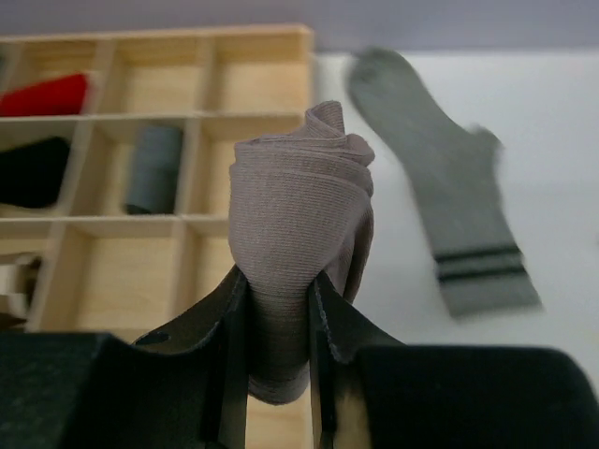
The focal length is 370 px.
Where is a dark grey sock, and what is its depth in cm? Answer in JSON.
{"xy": [156, 154], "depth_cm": 34.1}
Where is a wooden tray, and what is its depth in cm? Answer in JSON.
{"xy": [122, 273], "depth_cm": 34.8}
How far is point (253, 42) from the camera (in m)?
0.404
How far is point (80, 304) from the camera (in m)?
0.339
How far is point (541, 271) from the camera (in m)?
0.329
